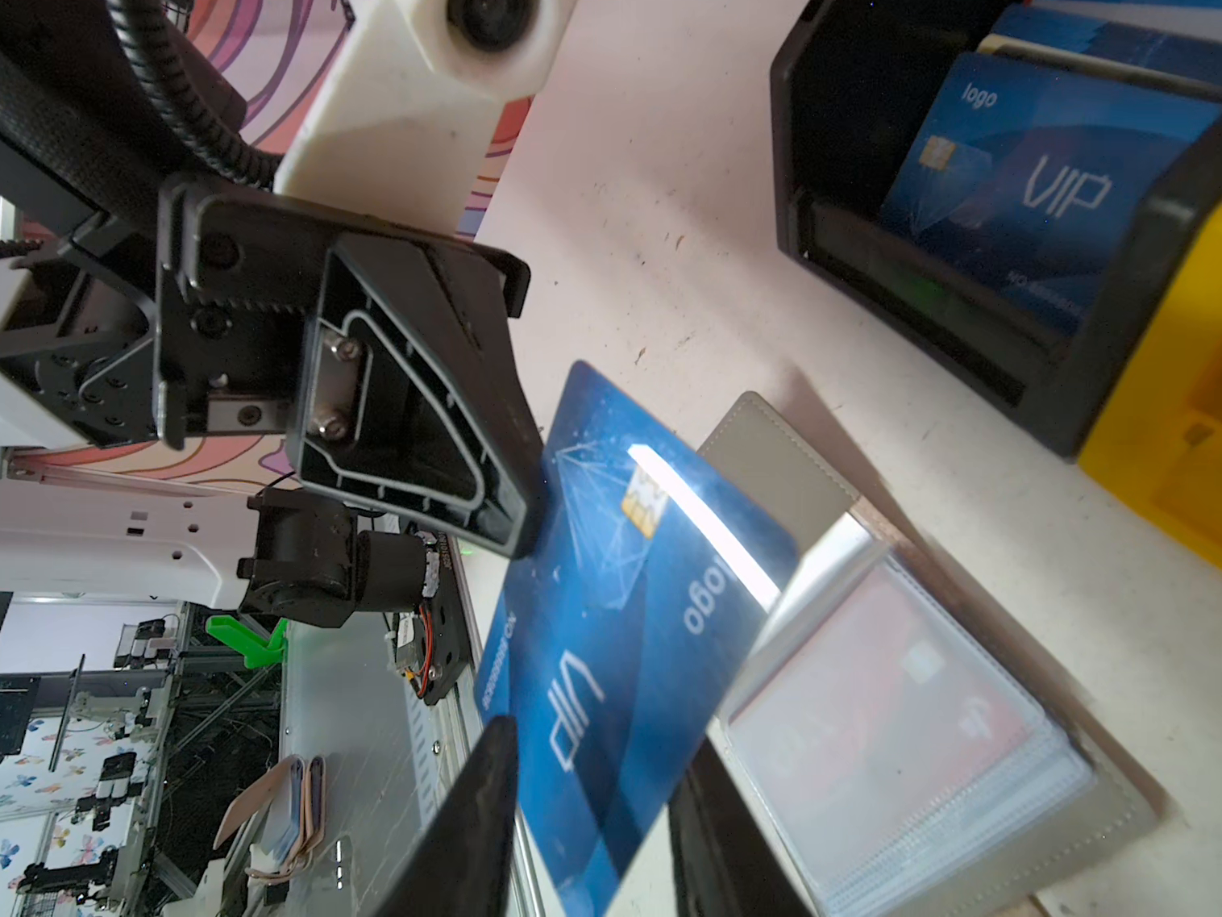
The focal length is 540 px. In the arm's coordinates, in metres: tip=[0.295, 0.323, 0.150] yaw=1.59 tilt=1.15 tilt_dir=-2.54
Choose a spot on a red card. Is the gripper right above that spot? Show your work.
Red card: pixel (875, 705)
Spot straight below the gripper: (590, 736)
Gap right in the picture ≈ -0.011 m, after correcting for the viewing angle (in raw pixels, the point is right of the landing spot)
Gap up in the picture ≈ -0.001 m
Picture right, in the arm's axes = (cos(yaw), sin(yaw)) = (cos(1.59), sin(1.59)) = (-0.019, 1.000)
Picture up, in the arm's axes = (-sin(yaw), cos(yaw)) = (-1.000, -0.019)
Move = gap right · picture right + gap up · picture up = -0.011 · (-0.019, 1.000) + (-0.001) · (-1.000, -0.019) = (0.001, -0.011) m
Target = tip + move = (0.295, 0.323) + (0.001, -0.011) = (0.296, 0.312) m
Length of the move = √(0.001² + (-0.011)²) = 0.011 m
Lined up (within 0.02 m)? 0.011 < 0.02, so yes
